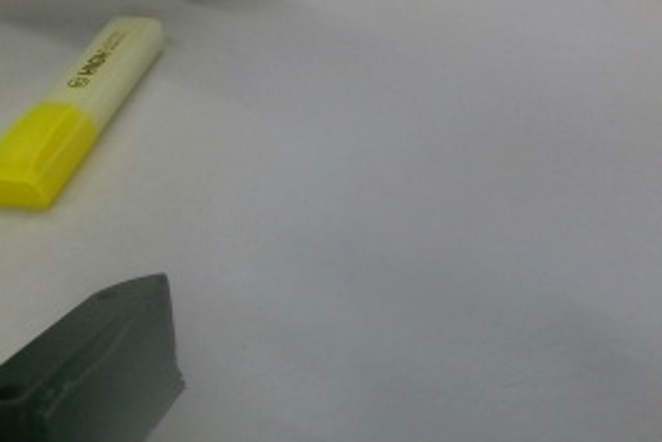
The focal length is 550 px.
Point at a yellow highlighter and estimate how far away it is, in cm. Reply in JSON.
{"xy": [21, 178], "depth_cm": 16.8}
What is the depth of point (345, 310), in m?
0.152
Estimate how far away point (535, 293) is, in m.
0.158
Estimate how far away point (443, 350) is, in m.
0.144
